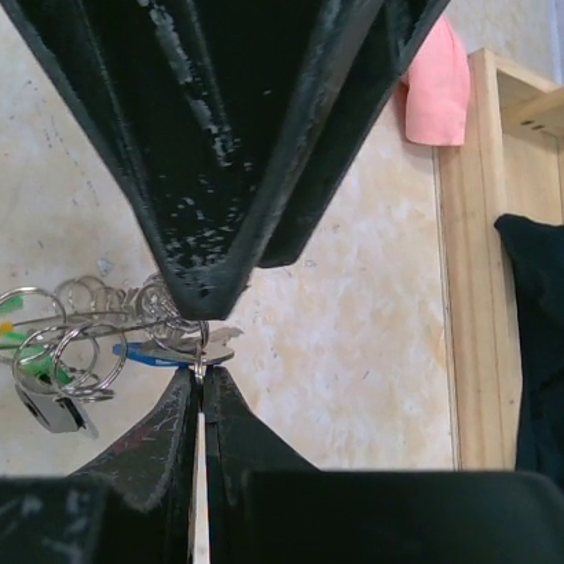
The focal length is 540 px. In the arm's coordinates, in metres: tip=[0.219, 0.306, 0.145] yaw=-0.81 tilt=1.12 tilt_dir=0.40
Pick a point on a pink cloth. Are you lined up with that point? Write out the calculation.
Pink cloth: at (438, 77)
Spot straight below the gripper: (45, 373)
Offset right in the picture ~ 0.267 m
Offset up in the picture ~ 0.219 m
Picture right, in the arm's axes = (cos(yaw), sin(yaw)) = (cos(-0.81), sin(-0.81)) = (0.689, -0.724)
Picture up, in the arm's axes = (-sin(yaw), cos(yaw)) = (0.724, 0.689)
Move = offset right * picture right + offset up * picture up = 0.267 * (0.689, -0.724) + 0.219 * (0.724, 0.689) = (0.343, -0.042) m
Target = tip + move = (0.219, 0.306) + (0.343, -0.042) = (0.562, 0.264) m
Length of the move = sqrt(0.343**2 + (-0.042)**2) = 0.346 m
Lined up (within 0.02 m)? 0.346 >= 0.02, so no
